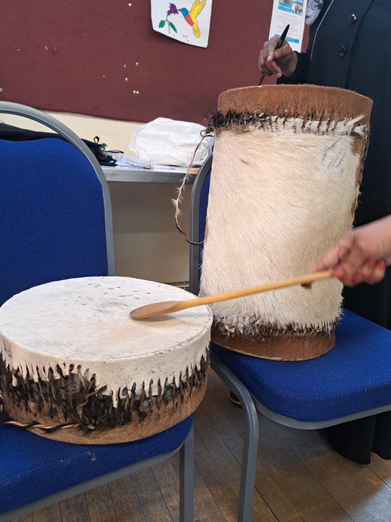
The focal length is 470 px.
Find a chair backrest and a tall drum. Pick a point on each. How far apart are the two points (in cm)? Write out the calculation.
Chair backrest: pixel (198, 222), depth: about 102.5 cm
Tall drum: pixel (281, 212), depth: about 76.2 cm
Offset in the image plane: about 13.3 cm
Depth offset = 102.5 - 76.2 = 26.3 cm
Total distance = sqrt(offset in the image plane^2 + depth offset^2) = sqrt(13.3^2 + 26.3^2) = 29.5 cm
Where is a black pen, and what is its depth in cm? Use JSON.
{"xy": [278, 47], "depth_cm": 104.6}
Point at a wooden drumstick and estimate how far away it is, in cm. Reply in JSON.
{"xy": [222, 296], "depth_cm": 70.1}
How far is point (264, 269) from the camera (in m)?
0.784
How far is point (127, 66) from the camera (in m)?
1.399
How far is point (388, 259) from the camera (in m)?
0.655
